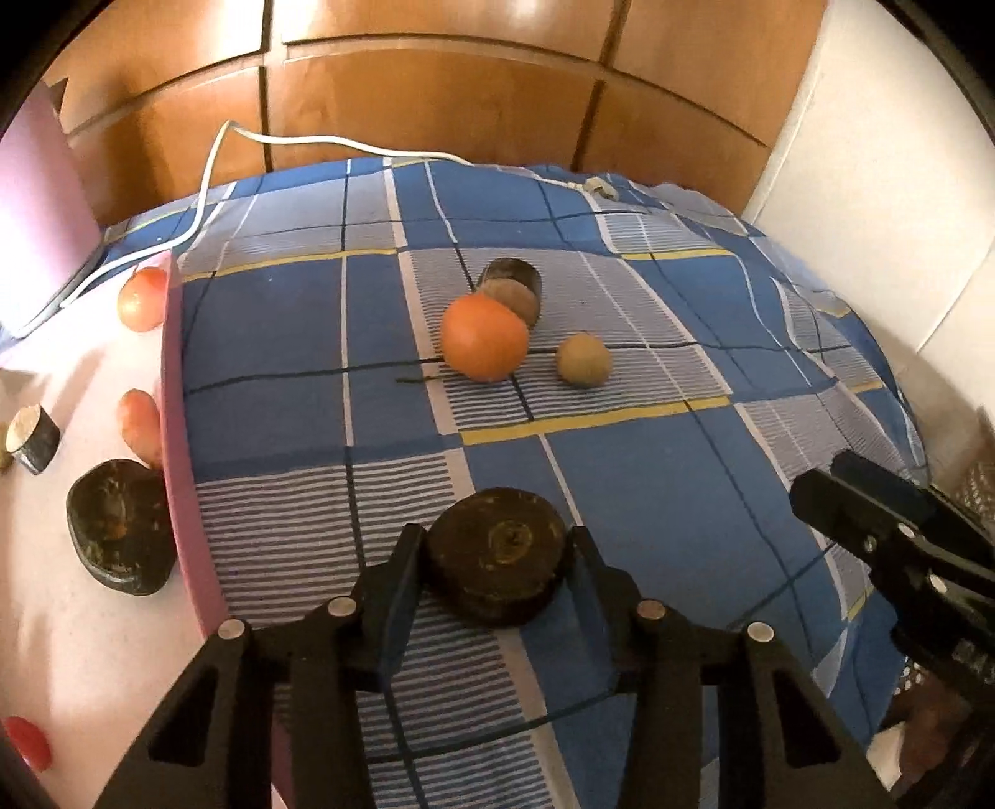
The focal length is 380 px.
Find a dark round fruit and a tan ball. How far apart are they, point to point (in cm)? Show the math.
Dark round fruit: pixel (495, 554), depth ≈ 10.1 cm
Tan ball: pixel (582, 355), depth ≈ 16.9 cm
Gap in the image plane ≈ 7.9 cm
Depth gap = 16.9 − 10.1 = 6.8 cm
Total distance = √(gap in the image plane² + depth gap²) = √(7.9² + 6.8²) = 10.4 cm
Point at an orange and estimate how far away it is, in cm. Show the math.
Position in the image: (485, 341)
Edges: (442, 315), (520, 362)
Span in pixels = √((520 − 442)² + (362 − 315)²) = 91 px
Physical span ≈ 3.8 cm
Depth = focal length × physical span ÷ span in pixels = 380 × 3.8 ÷ 91 = 15.9 cm
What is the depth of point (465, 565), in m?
0.099
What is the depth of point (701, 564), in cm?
13.3
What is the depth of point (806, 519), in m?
0.095
